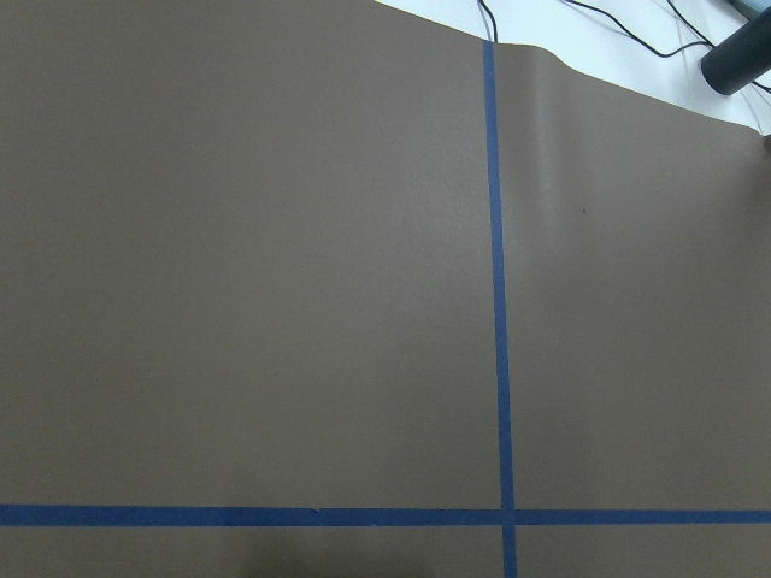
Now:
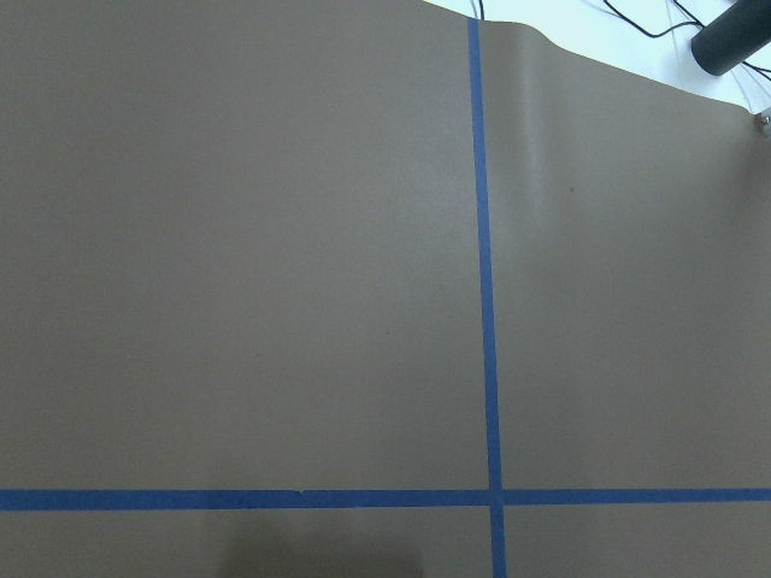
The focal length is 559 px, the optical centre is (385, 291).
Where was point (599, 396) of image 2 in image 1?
[610, 417]
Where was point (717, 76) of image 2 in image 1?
[727, 96]
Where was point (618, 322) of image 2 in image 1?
[629, 342]
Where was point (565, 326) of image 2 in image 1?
[577, 347]
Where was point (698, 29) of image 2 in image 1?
[708, 49]
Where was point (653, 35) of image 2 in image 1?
[663, 55]
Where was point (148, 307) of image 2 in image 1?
[170, 325]
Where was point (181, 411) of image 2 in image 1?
[201, 428]
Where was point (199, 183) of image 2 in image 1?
[221, 203]
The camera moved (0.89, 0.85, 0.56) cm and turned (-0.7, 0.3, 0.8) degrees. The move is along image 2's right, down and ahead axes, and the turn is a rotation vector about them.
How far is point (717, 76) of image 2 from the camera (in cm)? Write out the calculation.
Match in image 1: (727, 96)
Lens distortion: small
Without the rotation = (727, 96) rotated by (0.7, -0.3, -0.8) degrees = (722, 84)
Disparity in y = 84 - 76 = 8 px, too small to triangulate
Estimated depth ≈ 81.3 cm
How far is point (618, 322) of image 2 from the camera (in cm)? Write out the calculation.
Match in image 1: (629, 342)
Lens distortion: small
Without the rotation = (629, 342) rotated by (0.7, -0.3, -0.8) degrees = (626, 332)
Disparity in y = 332 - 322 = 10 px
Pixels from centre = 332 - 291 = 41 px
Depth = (focal length × move down - pixels from centre × move ahead) / disparity = (559 × 0.85 - 41 × 0.56) / 10 = (475.15 - 22.96) / 10 = 452.19 / 10 = 45.2 cm
